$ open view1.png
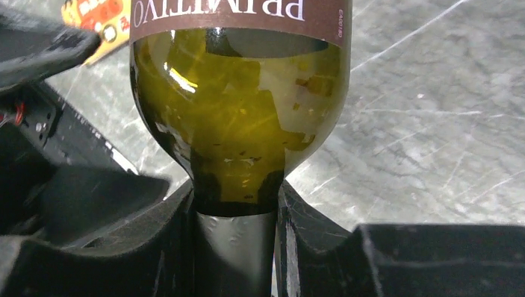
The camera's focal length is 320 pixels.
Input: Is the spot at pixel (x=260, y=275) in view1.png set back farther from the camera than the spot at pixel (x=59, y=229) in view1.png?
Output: no
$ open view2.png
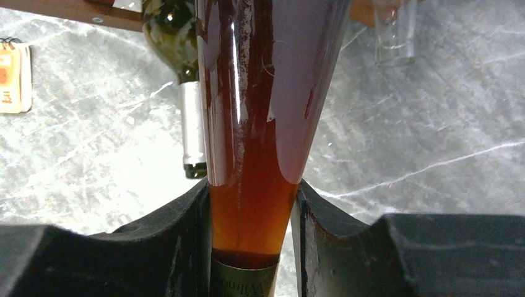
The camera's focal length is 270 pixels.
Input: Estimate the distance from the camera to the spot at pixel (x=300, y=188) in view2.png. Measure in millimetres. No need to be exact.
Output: ~119 mm
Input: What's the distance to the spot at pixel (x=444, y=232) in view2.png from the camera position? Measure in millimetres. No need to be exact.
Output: ~33 mm
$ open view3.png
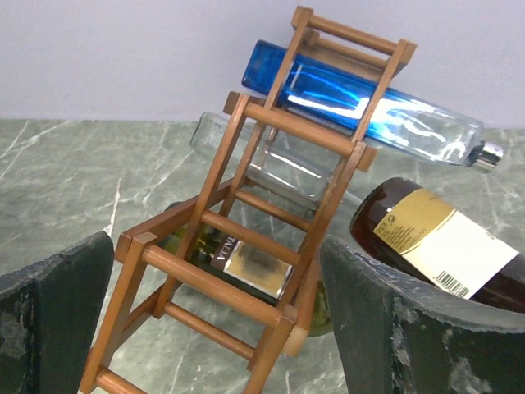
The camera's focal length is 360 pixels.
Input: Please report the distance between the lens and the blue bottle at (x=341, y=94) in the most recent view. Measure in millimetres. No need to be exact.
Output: ~427 mm
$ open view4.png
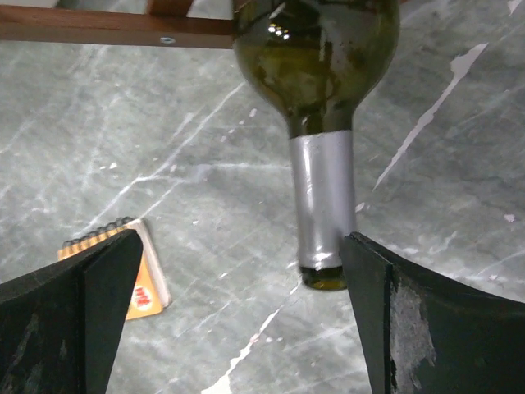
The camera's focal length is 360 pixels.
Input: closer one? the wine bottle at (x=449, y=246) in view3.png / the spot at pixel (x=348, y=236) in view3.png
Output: the wine bottle at (x=449, y=246) in view3.png
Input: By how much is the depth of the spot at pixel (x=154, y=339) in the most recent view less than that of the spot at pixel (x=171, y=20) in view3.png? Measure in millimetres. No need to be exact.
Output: 143 mm
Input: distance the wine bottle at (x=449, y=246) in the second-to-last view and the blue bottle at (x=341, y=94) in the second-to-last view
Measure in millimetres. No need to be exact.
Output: ~228 mm
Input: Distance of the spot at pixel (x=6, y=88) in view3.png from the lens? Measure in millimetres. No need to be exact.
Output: ~508 mm
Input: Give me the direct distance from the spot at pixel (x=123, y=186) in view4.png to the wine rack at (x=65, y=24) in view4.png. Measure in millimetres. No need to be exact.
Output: ~170 mm
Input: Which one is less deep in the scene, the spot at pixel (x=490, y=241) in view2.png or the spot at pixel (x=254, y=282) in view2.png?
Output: the spot at pixel (x=490, y=241) in view2.png
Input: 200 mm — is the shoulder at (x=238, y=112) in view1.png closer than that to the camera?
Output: yes
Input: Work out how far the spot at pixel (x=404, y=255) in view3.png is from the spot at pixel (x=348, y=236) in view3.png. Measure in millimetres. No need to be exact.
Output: ~233 mm
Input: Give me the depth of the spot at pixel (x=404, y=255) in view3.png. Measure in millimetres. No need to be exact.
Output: ~285 mm
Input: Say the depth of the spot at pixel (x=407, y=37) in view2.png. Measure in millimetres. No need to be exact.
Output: ~201 mm
